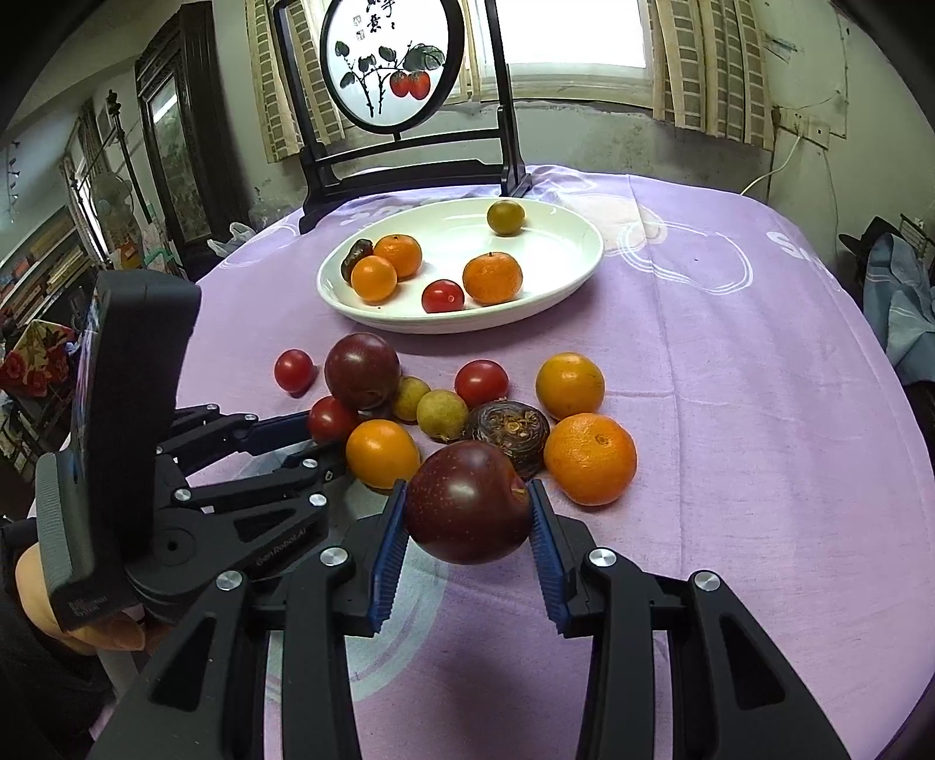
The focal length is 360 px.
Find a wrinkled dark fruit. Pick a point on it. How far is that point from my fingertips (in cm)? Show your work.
Where the fingertips would meet: pixel (472, 497), depth ≈ 12.9 cm
Wrinkled dark fruit: pixel (509, 431), depth ≈ 16.9 cm
Ahead = object depth − fingertip depth = 16.9 − 12.9 = 4.0 cm
Right of the fingertips ≈ 1.8 cm
Down from the fingertips ≈ -2.1 cm
Distance = √(ahead² + right² + down²) = √(4.0² + 1.8² + (-2.1)²) = 4.9 cm
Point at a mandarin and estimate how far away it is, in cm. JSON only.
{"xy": [591, 458], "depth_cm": 14.5}
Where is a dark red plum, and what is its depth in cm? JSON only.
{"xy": [468, 510], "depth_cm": 9.5}
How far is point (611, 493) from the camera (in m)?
0.144
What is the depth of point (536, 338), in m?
0.246
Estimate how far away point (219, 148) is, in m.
0.982
